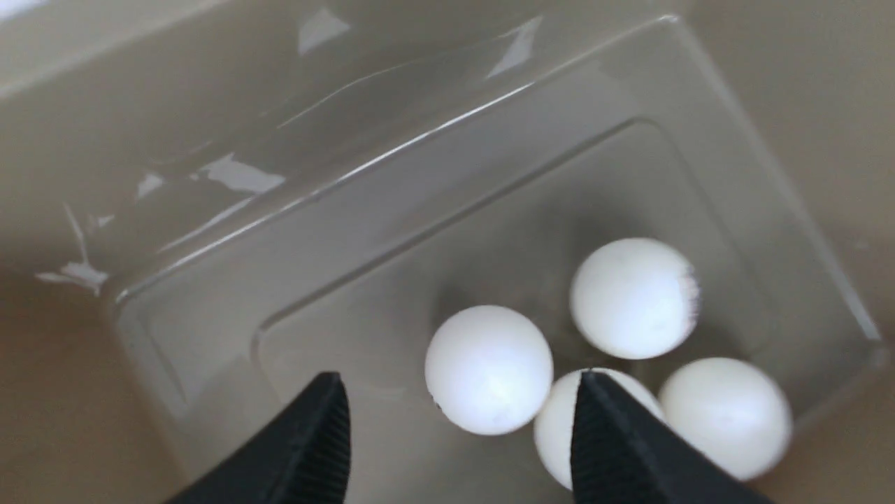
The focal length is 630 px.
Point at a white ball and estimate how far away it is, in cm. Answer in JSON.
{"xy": [489, 359], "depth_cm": 18.1}
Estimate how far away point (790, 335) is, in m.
0.244
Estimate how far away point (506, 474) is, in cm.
21.4
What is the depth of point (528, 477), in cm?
21.5
